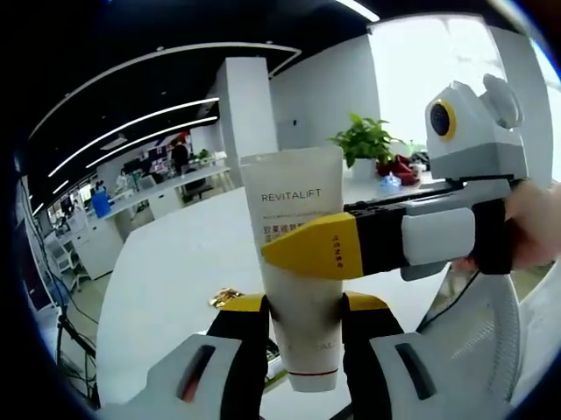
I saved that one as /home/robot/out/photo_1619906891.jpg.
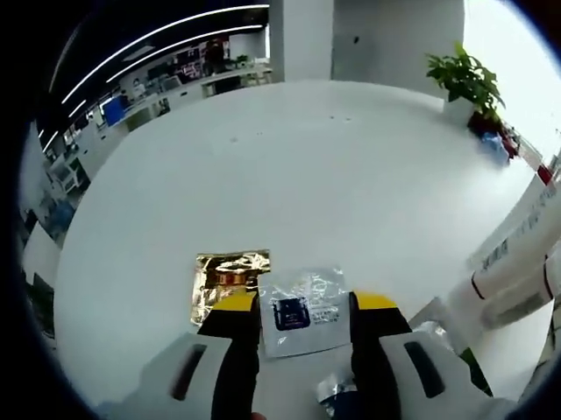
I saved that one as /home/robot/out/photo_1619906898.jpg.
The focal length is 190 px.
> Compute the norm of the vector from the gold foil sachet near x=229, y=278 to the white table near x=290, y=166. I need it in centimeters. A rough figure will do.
15 centimetres
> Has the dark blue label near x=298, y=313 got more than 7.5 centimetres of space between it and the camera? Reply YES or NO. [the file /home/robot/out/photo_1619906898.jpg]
YES
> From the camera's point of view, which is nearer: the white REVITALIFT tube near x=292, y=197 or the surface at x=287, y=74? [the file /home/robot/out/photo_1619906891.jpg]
the white REVITALIFT tube near x=292, y=197
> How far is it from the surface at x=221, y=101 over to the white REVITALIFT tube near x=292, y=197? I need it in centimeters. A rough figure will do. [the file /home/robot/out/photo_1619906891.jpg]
327 centimetres
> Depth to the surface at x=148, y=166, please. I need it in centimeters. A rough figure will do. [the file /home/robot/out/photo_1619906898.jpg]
26 centimetres
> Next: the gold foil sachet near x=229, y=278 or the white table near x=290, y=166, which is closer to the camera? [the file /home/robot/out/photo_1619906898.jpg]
the gold foil sachet
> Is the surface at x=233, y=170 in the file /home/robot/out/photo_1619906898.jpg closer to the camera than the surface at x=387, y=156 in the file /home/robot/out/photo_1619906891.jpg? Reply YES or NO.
YES
